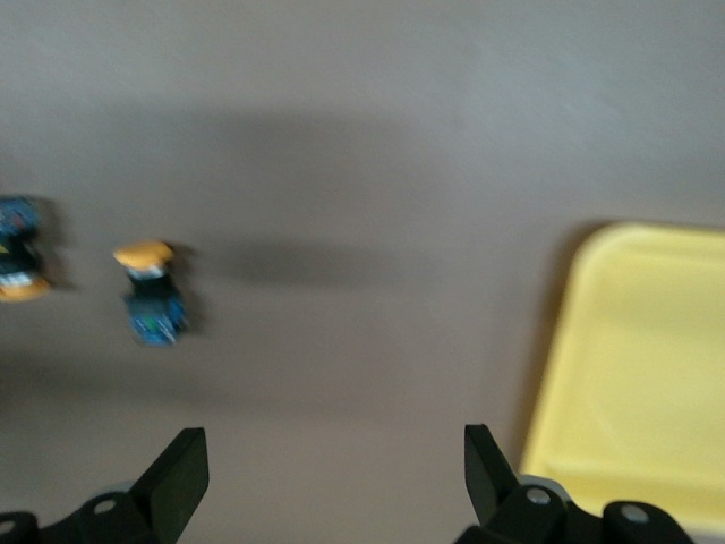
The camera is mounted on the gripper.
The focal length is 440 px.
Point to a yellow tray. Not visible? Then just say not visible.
(634, 363)
